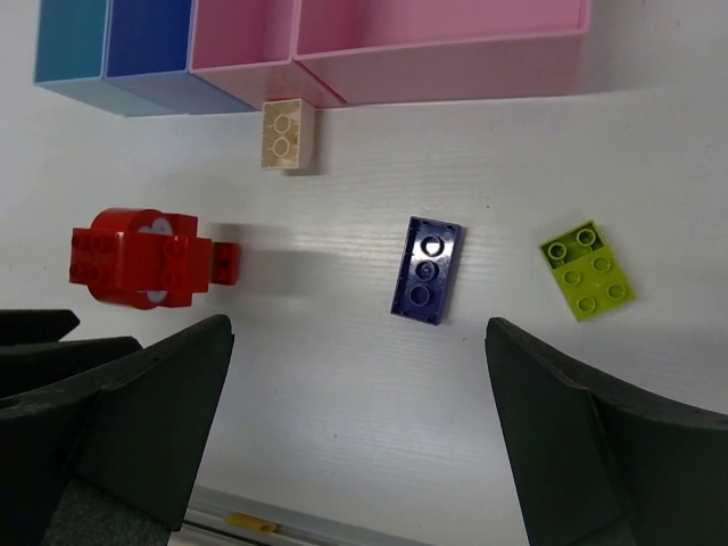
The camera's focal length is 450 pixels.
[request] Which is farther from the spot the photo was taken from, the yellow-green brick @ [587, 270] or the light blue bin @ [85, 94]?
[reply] the light blue bin
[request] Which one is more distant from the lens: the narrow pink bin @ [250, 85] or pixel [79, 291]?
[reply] pixel [79, 291]
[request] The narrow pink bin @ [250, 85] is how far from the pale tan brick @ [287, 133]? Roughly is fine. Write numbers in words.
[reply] thirty-eight millimetres
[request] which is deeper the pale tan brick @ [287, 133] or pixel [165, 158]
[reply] pixel [165, 158]
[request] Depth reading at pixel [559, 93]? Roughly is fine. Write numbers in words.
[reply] two hundred fifty-nine millimetres
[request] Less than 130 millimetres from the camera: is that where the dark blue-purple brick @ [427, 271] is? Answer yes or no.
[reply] no
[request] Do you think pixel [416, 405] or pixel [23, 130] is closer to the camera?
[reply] pixel [416, 405]
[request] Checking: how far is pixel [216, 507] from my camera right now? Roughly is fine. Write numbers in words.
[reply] three hundred fifty-three millimetres
